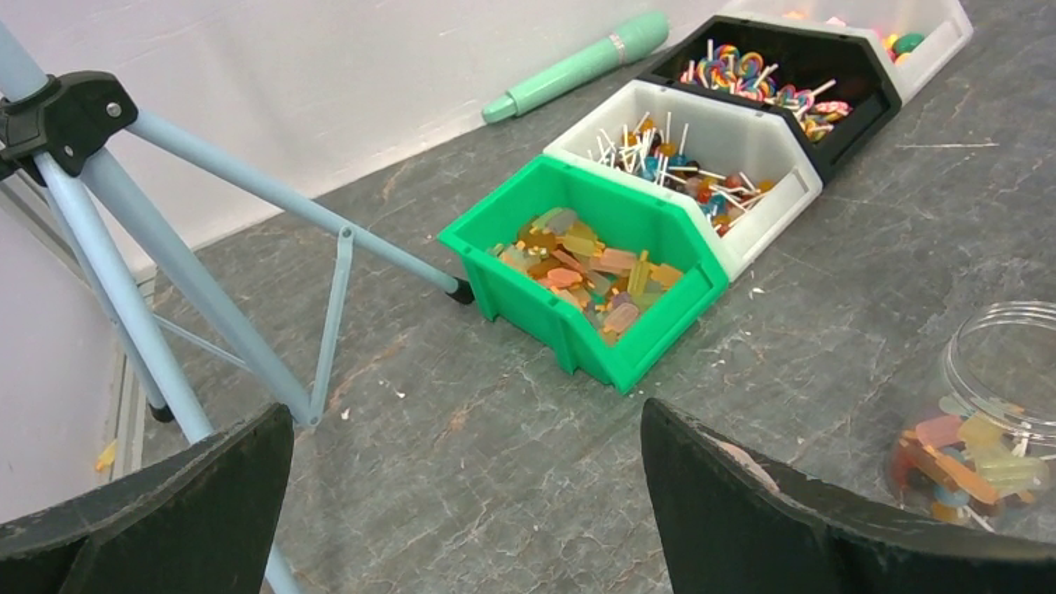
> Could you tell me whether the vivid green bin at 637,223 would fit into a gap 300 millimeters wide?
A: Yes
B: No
A
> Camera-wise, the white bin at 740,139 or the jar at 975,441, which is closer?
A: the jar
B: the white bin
A
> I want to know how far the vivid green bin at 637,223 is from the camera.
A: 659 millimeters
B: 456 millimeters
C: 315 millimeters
B
